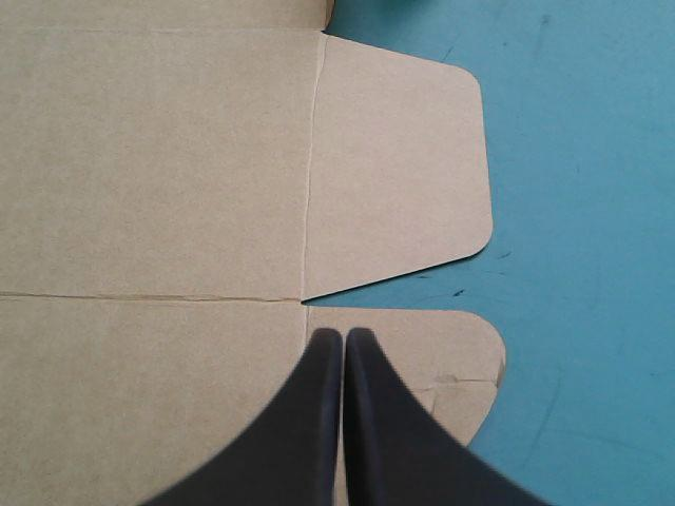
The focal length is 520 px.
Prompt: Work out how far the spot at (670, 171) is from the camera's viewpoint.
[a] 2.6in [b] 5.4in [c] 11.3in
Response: c

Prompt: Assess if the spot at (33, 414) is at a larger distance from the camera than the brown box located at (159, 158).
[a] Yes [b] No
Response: b

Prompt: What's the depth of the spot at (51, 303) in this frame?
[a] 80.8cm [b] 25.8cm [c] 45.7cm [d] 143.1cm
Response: b

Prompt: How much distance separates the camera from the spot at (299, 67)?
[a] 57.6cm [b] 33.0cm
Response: b

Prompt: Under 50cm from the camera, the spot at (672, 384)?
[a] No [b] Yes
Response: b

